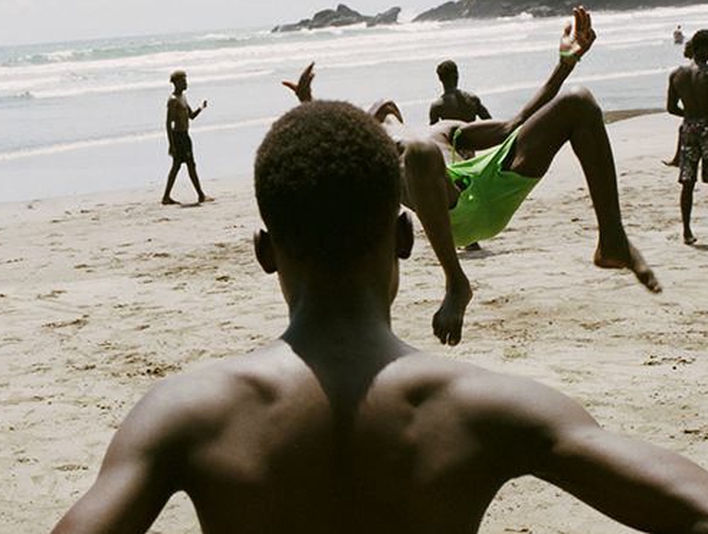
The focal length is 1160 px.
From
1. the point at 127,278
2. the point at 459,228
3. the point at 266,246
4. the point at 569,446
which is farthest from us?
the point at 127,278

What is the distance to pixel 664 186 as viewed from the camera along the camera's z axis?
1454 centimetres

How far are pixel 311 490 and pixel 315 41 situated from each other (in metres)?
73.0

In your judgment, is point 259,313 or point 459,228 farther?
point 259,313

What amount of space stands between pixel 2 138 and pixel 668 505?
26.2 m

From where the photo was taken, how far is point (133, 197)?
16951 millimetres

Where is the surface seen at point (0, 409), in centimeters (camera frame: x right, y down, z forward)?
(-221, 89, 708)

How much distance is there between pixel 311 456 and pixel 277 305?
314 inches

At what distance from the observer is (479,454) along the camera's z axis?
5.56 ft

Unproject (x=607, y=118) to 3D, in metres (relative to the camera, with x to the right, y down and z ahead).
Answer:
(4.63, -2.70, 21.80)

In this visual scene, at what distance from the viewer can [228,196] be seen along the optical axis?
16.6 meters

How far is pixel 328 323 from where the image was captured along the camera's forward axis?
1.80 meters

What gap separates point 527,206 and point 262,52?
46.6 m

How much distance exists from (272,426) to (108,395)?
5.81 metres

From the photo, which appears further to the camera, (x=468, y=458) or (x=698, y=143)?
(x=698, y=143)

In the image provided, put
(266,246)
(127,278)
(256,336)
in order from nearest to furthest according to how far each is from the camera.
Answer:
(266,246) → (256,336) → (127,278)

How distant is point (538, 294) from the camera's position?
376 inches

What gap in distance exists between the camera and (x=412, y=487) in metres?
1.69

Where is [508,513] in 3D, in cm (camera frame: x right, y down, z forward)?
(71, 113, 534)

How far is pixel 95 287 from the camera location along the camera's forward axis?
35.5ft

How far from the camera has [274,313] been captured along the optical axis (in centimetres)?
935

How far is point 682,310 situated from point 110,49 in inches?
2664
